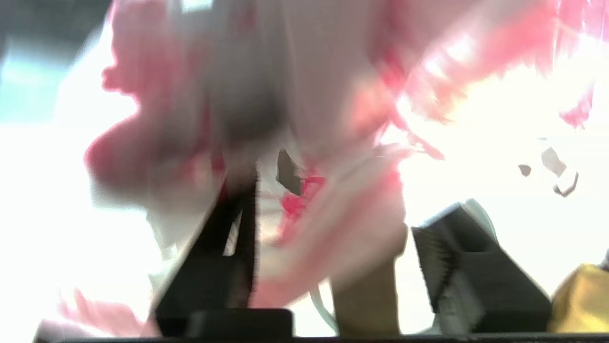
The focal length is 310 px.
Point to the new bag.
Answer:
[305, 95]

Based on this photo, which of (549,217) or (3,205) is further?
(549,217)

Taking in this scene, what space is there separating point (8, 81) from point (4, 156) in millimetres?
74

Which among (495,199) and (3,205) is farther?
(495,199)

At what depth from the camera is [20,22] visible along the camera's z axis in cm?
27.9

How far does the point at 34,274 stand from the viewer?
0.33m

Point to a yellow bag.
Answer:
(578, 296)

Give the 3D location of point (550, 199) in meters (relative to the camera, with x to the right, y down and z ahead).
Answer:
(0.335, 0.038, 0.415)

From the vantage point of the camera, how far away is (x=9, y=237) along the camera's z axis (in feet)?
1.06

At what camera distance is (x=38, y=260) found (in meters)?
0.33

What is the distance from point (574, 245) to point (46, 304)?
0.69 m

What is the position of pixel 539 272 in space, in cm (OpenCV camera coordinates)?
(33.9, 14.6, 43.9)

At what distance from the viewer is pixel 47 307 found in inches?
13.47

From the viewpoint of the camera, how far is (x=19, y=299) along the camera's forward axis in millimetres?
339

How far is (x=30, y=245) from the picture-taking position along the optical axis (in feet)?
1.07

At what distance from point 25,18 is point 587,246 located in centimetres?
72.8

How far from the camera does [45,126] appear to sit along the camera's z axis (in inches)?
11.85

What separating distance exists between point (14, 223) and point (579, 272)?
721 mm
